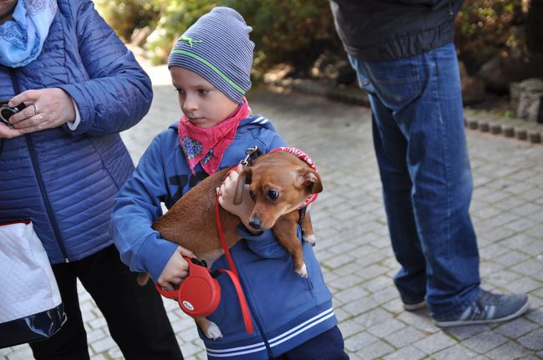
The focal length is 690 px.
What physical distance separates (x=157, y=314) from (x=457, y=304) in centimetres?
173

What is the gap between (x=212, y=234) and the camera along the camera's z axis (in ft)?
7.68

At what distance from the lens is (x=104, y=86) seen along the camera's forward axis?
267 cm

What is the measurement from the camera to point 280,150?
2.29 m

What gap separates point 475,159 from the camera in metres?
6.39

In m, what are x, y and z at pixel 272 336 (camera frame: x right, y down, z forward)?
(0.00, 0.54, 2.39)

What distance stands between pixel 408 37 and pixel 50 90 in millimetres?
1790

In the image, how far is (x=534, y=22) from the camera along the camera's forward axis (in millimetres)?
6938

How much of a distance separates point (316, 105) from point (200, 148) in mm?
7020

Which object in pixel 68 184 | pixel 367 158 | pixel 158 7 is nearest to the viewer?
pixel 68 184

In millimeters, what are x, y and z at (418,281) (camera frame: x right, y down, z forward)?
(867, 598, 4109)

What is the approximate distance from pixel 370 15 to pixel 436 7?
327 mm

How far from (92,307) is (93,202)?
2.33 m

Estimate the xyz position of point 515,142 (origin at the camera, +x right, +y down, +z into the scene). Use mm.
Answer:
(2318, -357, 6590)

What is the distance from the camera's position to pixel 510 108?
7387 mm

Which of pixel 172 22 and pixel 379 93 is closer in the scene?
pixel 379 93

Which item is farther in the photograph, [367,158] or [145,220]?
[367,158]

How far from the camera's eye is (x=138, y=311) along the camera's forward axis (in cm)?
296

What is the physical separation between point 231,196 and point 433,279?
6.59ft

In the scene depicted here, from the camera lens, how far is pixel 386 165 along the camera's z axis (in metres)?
4.05

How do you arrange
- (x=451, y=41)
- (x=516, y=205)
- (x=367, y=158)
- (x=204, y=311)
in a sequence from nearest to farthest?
(x=204, y=311) → (x=451, y=41) → (x=516, y=205) → (x=367, y=158)

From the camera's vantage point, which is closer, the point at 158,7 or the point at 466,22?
the point at 466,22

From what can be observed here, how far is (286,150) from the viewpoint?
231 cm
